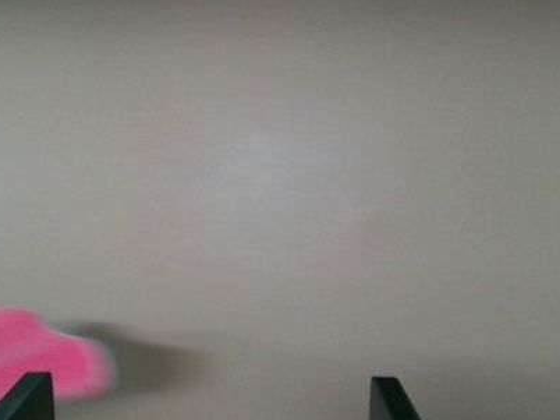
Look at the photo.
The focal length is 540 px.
Prompt: I want to know how far the spot at pixel 447,84 is from the camera.
a: 5.0 in
b: 19.0 in
c: 9.7 in
d: 37.2 in
Response: b

Prompt: How far does the camera sit from the spot at pixel 404,343?
a: 10.5 in
b: 18.6 in
c: 33.1 in
Response: b

Prompt: What's the length of the vector from the spot at pixel 404,343 to the spot at pixel 460,359?
a: 3.7 in
b: 0.9 in
c: 0.4 in
d: 1.8 in
Response: d

Prompt: Please determine how far apart the spot at pixel 447,84 and the spot at pixel 276,336 are.
a: 5.9 in
b: 10.8 in
c: 19.8 in
d: 3.2 in
Response: b

Prompt: In three-dimensional space, how far apart are the spot at pixel 230,226 and the spot at pixel 273,196?
a: 1.0 in
b: 4.0 in
c: 2.0 in
Response: c

Prompt: What distance is the spot at pixel 460,359 from the camera at?
a: 18.2 in
b: 84.7 in
c: 39.3 in
Response: a

Prompt: From where this photo was taken, how far away is the spot at pixel 230,226?
a: 20.1 in
b: 31.8 in
Response: a

Prompt: I want to know how far the spot at pixel 273,196 is from the camera.
a: 4.6 in
b: 19.9 in
c: 9.6 in
Response: b

